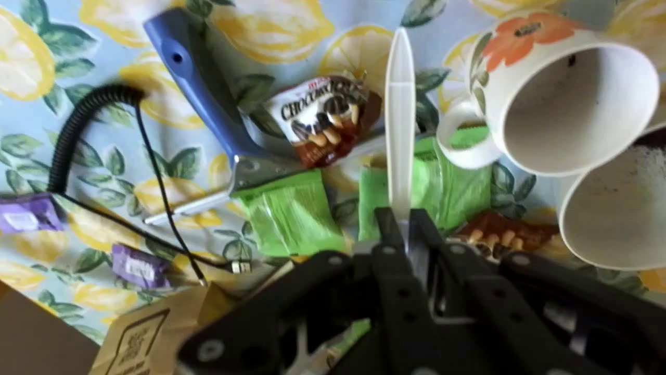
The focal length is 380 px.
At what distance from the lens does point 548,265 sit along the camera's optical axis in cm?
11.9

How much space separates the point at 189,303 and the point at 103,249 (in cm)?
11.5

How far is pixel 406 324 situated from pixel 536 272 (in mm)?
53

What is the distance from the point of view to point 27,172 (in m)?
0.381

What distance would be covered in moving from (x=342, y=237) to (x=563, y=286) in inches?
11.50

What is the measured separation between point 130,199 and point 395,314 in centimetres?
37.5

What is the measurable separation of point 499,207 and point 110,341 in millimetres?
481

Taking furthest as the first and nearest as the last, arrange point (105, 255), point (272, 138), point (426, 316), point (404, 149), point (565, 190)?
point (105, 255), point (272, 138), point (565, 190), point (404, 149), point (426, 316)

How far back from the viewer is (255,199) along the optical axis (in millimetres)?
354

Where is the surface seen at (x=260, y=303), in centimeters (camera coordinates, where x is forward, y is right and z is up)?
(9.9, -1.9, -3.0)

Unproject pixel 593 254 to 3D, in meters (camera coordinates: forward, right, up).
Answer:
(0.329, 0.223, -0.057)

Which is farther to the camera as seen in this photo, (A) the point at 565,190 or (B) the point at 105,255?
(B) the point at 105,255

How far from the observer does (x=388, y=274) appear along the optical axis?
10.9 cm

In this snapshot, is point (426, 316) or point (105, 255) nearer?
point (426, 316)

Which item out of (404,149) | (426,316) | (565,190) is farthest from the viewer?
(565,190)

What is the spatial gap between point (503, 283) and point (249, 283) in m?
0.400

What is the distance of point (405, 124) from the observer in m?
0.148

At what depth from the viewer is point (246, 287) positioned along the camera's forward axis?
468 millimetres

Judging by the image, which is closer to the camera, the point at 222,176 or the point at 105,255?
the point at 222,176

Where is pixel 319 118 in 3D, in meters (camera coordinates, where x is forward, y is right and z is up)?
(0.299, -0.012, 0.055)

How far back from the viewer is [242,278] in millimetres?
458

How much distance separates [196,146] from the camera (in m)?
0.350

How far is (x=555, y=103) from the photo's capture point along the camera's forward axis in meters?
0.274
